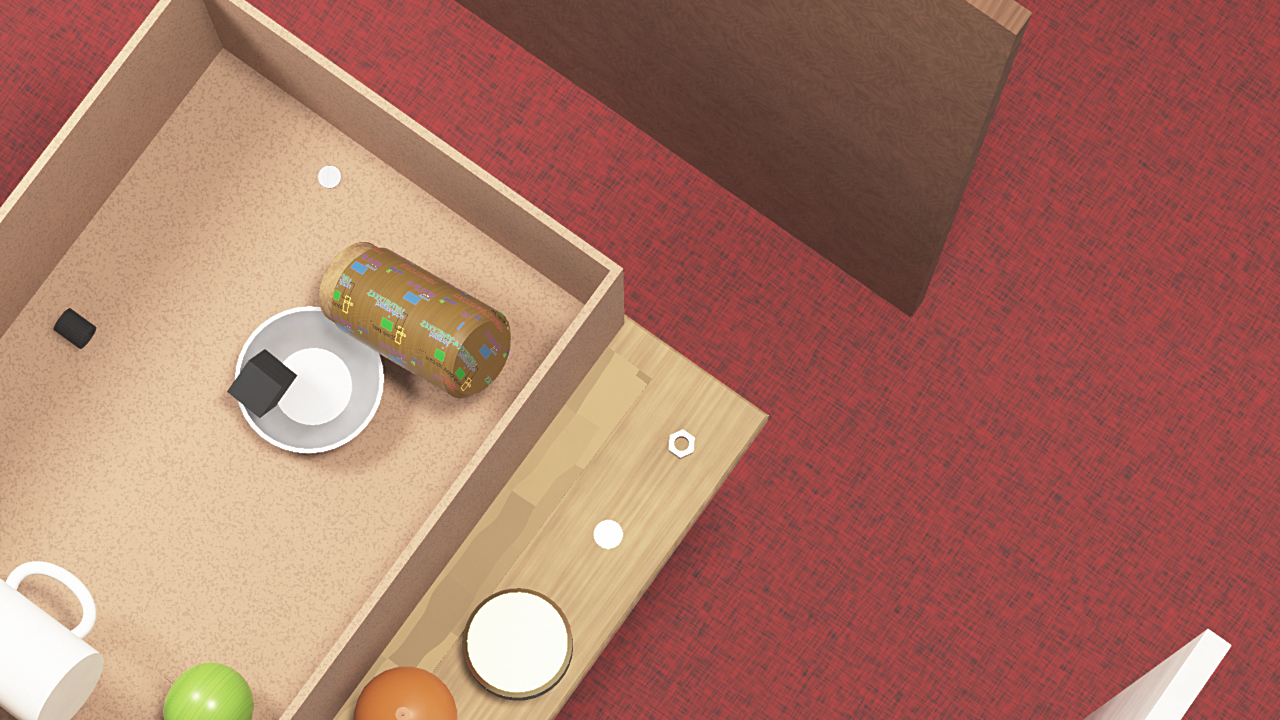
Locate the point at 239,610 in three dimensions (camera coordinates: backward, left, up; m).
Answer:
(-2.994, 0.313, -0.196)

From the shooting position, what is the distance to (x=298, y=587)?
299.7 centimetres

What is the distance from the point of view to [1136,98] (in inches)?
149.57

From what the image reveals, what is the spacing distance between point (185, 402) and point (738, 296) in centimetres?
87.6

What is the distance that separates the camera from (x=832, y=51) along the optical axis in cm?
306.0

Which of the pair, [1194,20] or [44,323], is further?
[1194,20]

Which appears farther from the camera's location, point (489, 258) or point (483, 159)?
point (483, 159)

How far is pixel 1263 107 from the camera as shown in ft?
12.458

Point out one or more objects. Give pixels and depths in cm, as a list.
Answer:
- coin (329, 176): 305.2 cm
- cap (75, 328): 301.1 cm

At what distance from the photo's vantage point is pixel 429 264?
3.042 m

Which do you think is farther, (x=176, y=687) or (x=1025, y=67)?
(x=1025, y=67)

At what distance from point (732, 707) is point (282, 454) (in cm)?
81.6

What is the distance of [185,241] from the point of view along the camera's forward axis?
3.045 meters

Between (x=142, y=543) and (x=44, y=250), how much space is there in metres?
0.242

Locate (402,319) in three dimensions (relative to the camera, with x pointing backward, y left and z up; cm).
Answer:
(-290.0, 18.0, 3.1)

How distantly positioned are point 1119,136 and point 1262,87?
0.152 m

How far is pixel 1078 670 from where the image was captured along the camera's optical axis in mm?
3700

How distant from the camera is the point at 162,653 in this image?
9.802ft
